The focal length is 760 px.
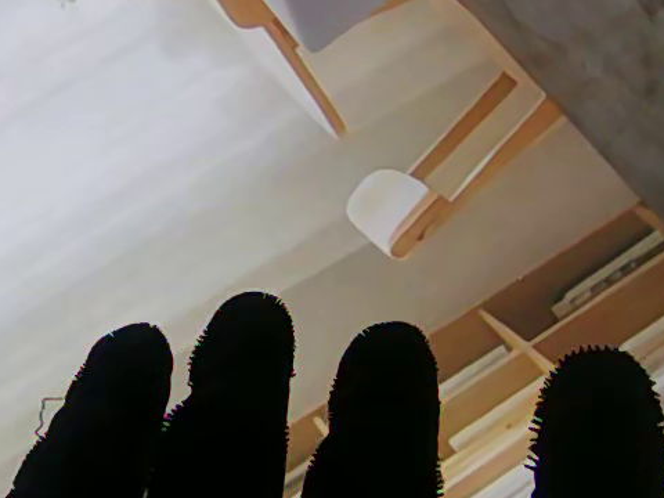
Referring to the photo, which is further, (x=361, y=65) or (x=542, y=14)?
(x=361, y=65)

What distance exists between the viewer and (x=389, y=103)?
1.602 feet

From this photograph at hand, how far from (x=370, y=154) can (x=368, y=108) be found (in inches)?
1.22

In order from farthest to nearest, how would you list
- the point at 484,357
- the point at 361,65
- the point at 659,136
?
the point at 361,65 → the point at 484,357 → the point at 659,136

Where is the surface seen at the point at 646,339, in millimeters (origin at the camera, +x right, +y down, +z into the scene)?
(168, 50, 460)

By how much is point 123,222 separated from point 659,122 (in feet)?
0.928

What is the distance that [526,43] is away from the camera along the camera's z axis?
473mm

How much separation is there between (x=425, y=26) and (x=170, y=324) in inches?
9.94

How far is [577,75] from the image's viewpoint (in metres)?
0.444

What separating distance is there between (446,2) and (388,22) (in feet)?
0.133

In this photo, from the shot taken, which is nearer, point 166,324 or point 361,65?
point 166,324

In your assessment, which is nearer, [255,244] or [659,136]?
[659,136]

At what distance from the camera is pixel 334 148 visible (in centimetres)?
47.4

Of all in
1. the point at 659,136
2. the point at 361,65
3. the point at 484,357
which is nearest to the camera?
the point at 659,136

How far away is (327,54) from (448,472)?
26.1 cm

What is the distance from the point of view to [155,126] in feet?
1.518

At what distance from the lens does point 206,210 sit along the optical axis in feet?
1.474

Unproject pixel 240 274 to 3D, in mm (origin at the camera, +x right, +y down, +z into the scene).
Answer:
(-55, 15, 439)

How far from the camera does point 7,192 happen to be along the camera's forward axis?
0.439m

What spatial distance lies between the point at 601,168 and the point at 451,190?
0.089 metres

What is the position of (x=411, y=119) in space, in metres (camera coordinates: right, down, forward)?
(0.045, -0.080, 0.487)

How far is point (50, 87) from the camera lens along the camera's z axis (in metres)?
0.463

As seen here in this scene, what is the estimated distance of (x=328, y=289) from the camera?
444 mm
